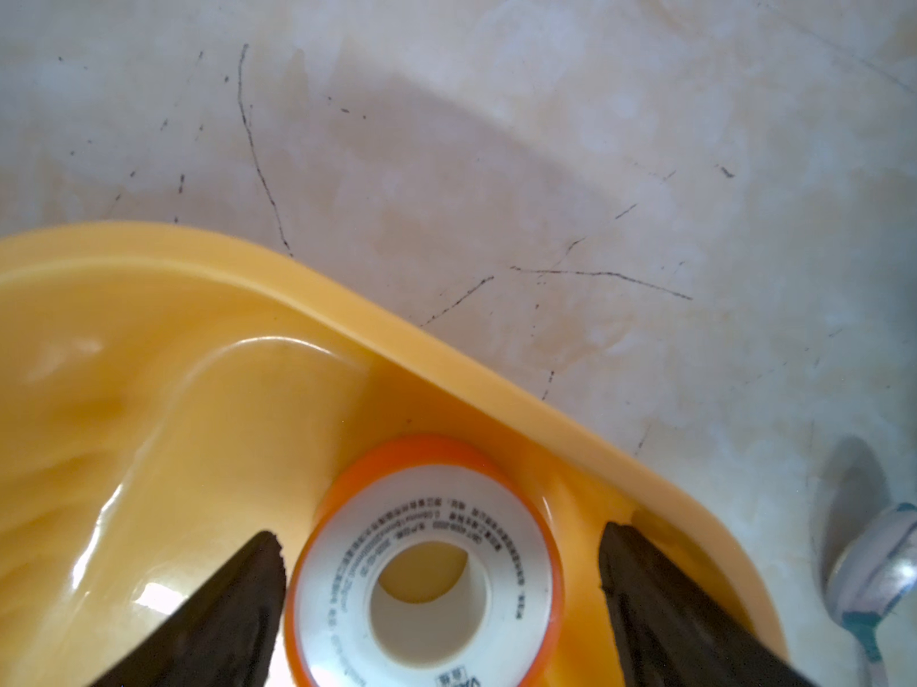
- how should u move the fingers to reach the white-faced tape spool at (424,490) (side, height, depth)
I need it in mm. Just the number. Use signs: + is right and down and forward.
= -6, -13, 6
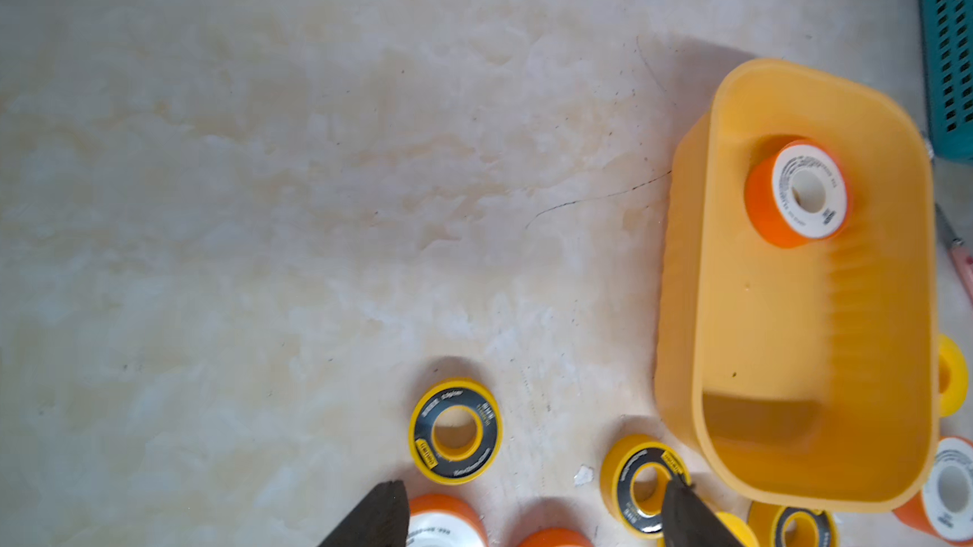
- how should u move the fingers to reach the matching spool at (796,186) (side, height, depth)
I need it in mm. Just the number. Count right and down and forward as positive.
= 198, -31, 216
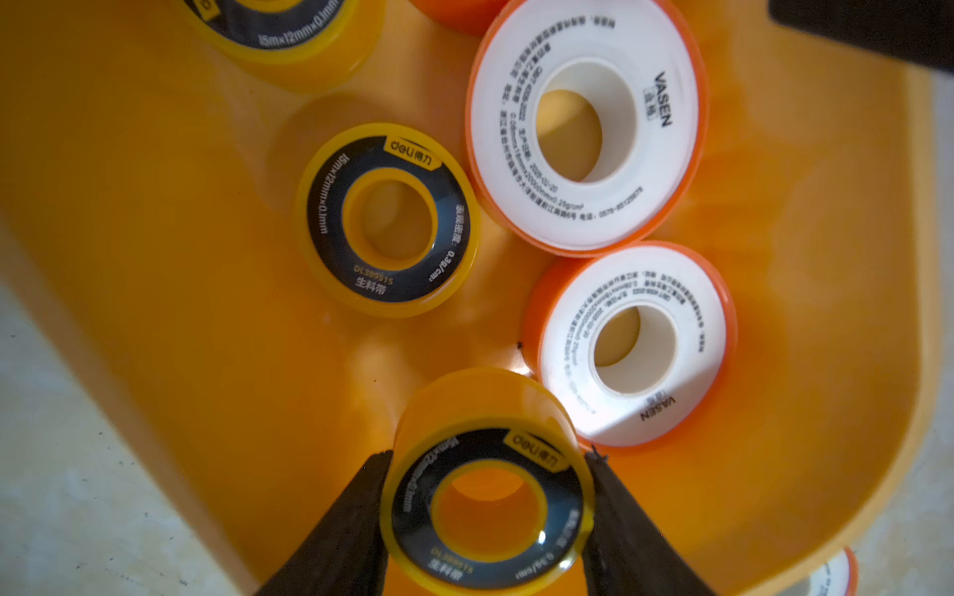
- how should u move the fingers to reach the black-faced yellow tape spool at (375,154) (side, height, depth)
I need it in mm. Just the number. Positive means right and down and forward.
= -30, -77, 41
